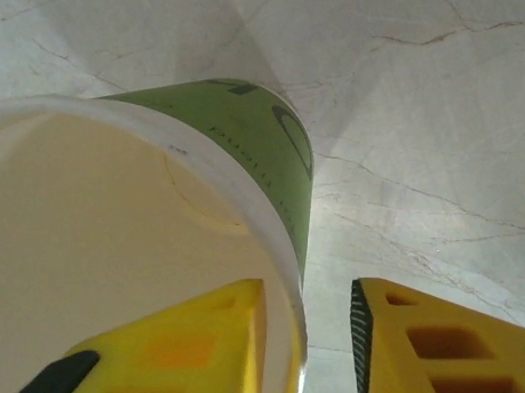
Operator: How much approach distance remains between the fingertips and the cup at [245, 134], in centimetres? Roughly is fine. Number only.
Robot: 2
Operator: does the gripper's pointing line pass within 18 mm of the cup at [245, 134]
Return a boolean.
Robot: False
